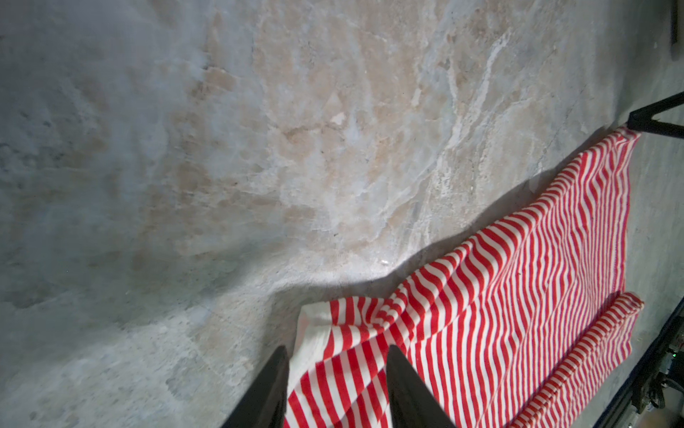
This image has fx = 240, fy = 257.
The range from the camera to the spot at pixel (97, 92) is 3 in.
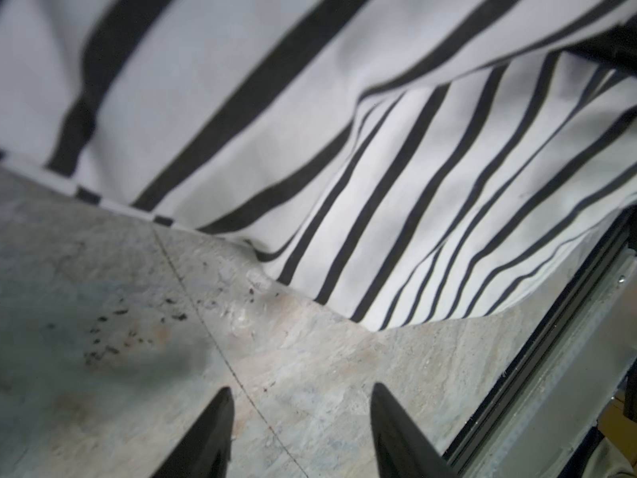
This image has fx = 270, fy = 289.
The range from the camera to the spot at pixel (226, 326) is 4 in.
